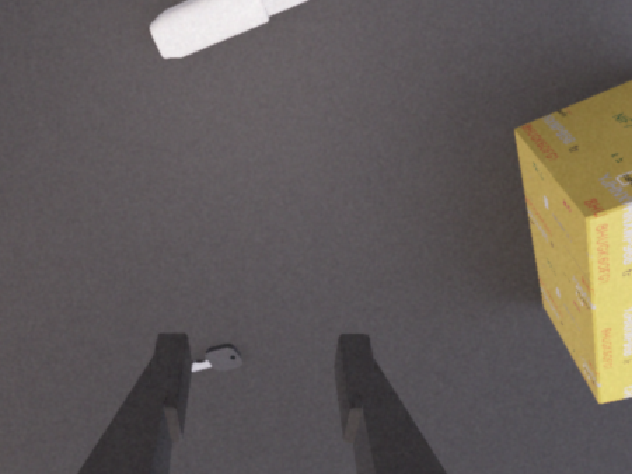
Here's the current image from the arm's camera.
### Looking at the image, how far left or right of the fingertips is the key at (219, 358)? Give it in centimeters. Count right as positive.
-2.8

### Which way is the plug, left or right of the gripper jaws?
left

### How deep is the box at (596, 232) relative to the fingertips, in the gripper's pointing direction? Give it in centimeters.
5.3

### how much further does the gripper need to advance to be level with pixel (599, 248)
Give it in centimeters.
5.3

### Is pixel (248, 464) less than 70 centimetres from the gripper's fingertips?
yes

